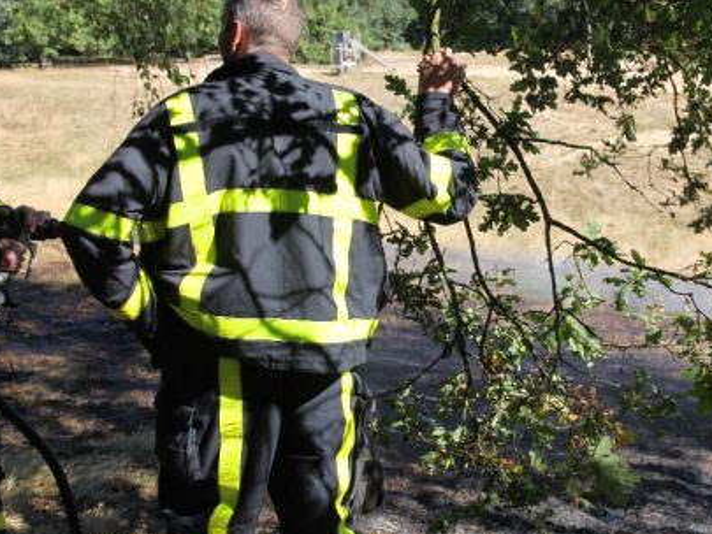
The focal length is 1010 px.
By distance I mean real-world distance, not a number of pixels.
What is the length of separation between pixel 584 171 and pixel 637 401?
1024 millimetres

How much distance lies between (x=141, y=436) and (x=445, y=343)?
9.95 ft

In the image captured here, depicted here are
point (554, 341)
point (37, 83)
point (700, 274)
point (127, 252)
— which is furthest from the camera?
point (37, 83)

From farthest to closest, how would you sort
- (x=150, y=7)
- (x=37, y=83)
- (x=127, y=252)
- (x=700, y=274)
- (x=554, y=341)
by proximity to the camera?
(x=37, y=83), (x=150, y=7), (x=554, y=341), (x=700, y=274), (x=127, y=252)

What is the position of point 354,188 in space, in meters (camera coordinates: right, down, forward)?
(0.00, -0.22, 2.84)

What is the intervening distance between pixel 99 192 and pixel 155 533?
8.49ft

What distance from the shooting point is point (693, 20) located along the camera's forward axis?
3.26 metres

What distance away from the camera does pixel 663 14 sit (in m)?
3.69

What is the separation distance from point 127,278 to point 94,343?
736 cm

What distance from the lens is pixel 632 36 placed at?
416 centimetres

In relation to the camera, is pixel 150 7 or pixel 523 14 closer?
pixel 523 14

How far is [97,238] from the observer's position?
267cm

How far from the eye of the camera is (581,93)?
180 inches

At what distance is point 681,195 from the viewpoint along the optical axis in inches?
170

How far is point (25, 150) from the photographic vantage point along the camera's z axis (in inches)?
1051

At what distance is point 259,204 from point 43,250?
12.4 m

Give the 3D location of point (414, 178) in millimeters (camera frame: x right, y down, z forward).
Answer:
(164, -249, 2837)

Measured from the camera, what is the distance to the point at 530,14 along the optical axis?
418cm

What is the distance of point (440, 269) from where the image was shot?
14.7 feet

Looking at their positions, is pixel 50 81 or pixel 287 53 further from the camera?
pixel 50 81

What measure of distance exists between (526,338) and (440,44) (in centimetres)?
125

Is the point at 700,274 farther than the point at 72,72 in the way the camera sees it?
No

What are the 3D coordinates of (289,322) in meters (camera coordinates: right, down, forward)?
(-0.17, 0.15, 2.71)
